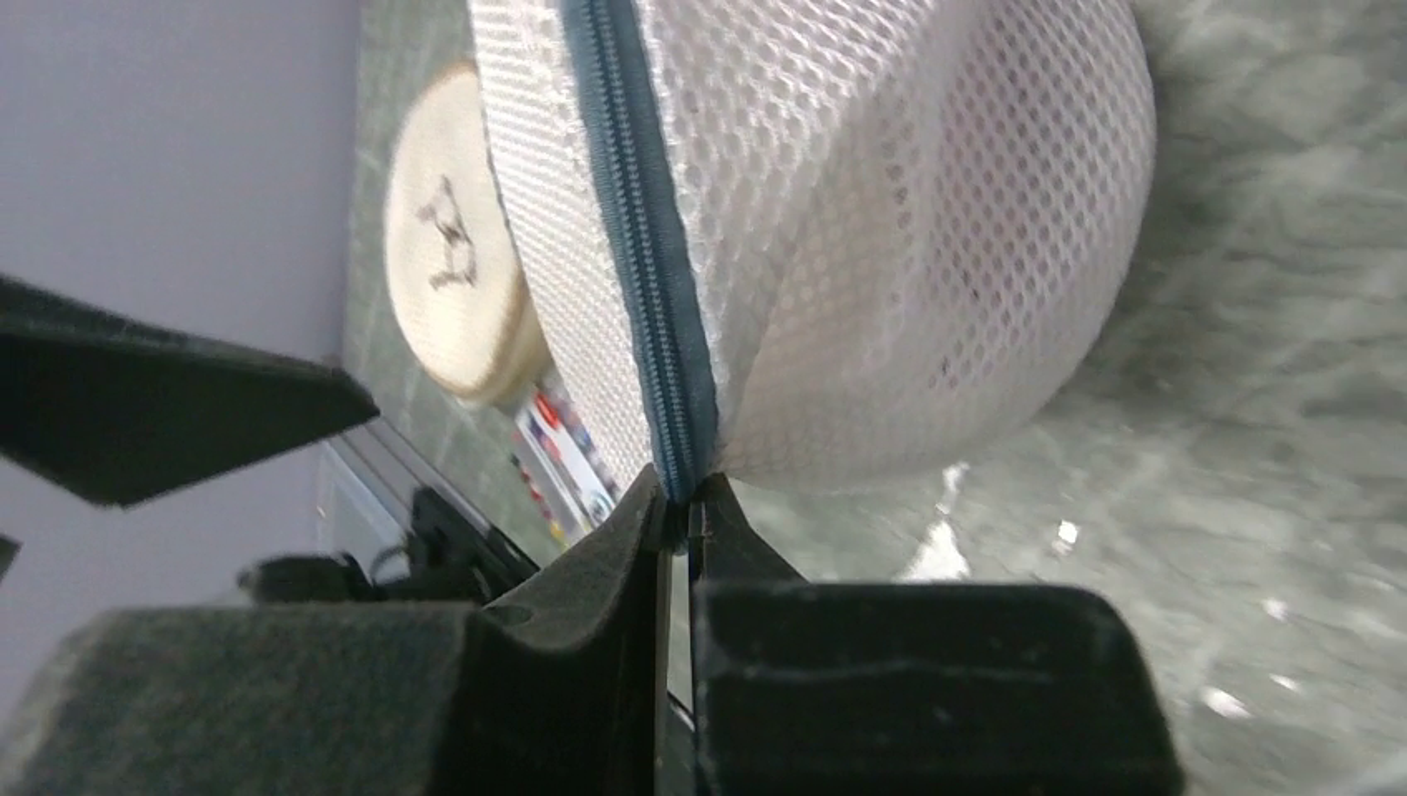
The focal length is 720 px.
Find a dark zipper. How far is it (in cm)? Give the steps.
Pixel: (632, 178)
Edge pixels: (614, 253), (684, 238)
Span in pixels = √((684 - 614)² + (253 - 238)²) = 72 px
Real span ≈ 1.0 cm
Distance from the camera = focal length × real span / span in pixels = 720 × 1.0 / 72 = 10.0 cm
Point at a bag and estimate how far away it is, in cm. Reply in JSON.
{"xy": [823, 183], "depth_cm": 10.8}
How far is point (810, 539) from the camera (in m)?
0.266
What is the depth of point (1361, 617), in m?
0.160
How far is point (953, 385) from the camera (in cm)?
14.0
